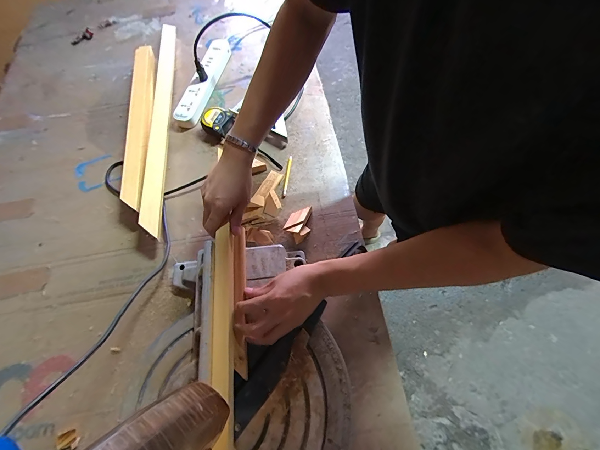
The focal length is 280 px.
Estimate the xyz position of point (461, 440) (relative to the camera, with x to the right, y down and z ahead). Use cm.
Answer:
(59.3, 79.1, 101.5)

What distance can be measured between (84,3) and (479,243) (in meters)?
1.324

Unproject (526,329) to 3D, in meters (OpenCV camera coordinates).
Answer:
(0.956, 0.441, 1.168)

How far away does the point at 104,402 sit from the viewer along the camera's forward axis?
0.474 meters

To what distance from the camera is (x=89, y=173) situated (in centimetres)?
65.5

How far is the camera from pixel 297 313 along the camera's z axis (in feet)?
1.293

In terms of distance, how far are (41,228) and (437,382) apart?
136.4 centimetres

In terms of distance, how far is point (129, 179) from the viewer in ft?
1.912

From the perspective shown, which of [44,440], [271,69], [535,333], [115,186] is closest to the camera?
[271,69]

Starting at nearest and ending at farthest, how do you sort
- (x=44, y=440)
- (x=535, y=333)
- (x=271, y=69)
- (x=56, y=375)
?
(x=271, y=69)
(x=44, y=440)
(x=56, y=375)
(x=535, y=333)

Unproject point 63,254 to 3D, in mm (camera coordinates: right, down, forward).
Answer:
(-497, 61, 578)

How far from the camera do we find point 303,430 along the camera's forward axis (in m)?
0.381

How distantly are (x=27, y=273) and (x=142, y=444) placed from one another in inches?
24.64

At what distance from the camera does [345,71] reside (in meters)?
1.729

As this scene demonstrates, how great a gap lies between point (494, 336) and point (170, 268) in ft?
4.175

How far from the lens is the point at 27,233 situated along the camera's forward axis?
1.969ft

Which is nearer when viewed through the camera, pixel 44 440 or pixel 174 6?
pixel 44 440

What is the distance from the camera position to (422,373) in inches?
43.82

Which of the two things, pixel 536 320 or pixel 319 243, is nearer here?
pixel 319 243

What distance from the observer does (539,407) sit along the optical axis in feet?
3.345

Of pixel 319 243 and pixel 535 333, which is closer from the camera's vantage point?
pixel 319 243

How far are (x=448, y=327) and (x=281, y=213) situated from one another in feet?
3.329

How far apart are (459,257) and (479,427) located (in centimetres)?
111.5
